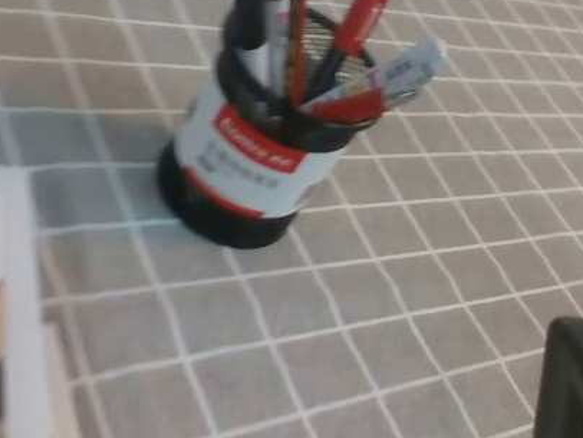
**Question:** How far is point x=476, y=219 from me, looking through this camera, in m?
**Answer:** 0.573

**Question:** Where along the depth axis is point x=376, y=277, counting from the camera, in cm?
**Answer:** 49.2

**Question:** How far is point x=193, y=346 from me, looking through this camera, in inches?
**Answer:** 16.0

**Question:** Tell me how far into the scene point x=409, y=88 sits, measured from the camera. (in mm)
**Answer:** 410

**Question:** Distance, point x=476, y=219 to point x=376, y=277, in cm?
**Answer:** 11.4

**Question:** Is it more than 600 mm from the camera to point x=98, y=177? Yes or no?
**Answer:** No

